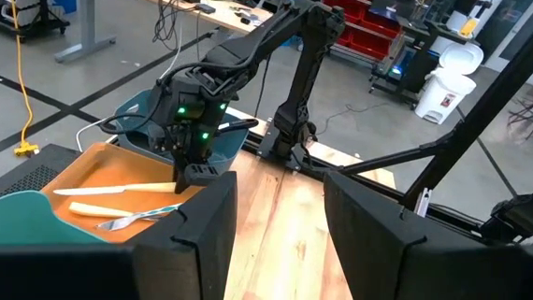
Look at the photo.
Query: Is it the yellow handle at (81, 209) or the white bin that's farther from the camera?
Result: white bin
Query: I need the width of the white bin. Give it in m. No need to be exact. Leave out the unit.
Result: 0.4
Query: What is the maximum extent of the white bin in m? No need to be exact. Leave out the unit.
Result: 0.6
